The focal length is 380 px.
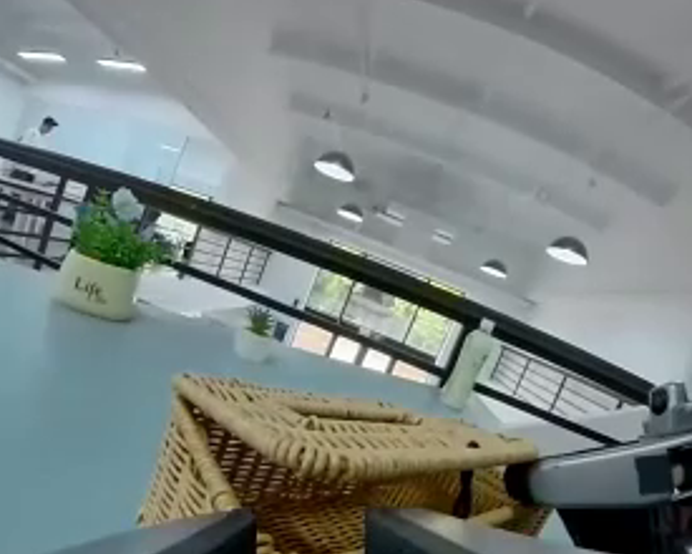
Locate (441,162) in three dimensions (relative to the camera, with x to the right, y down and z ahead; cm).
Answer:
(136.8, -164.5, 539.0)

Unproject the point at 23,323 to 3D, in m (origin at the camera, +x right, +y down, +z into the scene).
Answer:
(-0.366, 0.044, 0.346)

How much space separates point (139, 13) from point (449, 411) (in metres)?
3.519

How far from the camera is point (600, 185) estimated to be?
4.418 m

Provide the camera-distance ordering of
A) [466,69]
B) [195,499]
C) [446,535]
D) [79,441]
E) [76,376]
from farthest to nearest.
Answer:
[466,69]
[76,376]
[79,441]
[195,499]
[446,535]

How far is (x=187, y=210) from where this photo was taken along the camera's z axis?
117.9cm

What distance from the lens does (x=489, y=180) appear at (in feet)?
17.408

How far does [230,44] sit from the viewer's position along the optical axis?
3.866 metres

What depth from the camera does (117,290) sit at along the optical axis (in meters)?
0.482

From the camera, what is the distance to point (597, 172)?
4266 millimetres

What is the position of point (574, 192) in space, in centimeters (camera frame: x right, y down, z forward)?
(305.0, -117.1, 476.5)

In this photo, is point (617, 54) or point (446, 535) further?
point (617, 54)

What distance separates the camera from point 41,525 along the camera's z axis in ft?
0.446

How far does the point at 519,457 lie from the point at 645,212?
5.796 m

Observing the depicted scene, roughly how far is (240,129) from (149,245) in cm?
509.6

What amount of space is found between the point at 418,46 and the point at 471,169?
2021 mm

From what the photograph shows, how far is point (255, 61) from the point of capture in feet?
14.782

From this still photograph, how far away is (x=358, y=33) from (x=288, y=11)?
81.4 centimetres

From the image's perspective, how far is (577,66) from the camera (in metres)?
3.174

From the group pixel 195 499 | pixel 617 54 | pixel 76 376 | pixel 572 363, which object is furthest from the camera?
pixel 617 54

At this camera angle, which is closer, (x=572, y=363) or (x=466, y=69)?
(x=572, y=363)

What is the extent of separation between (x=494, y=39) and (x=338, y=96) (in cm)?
224.0

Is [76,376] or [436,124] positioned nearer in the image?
[76,376]
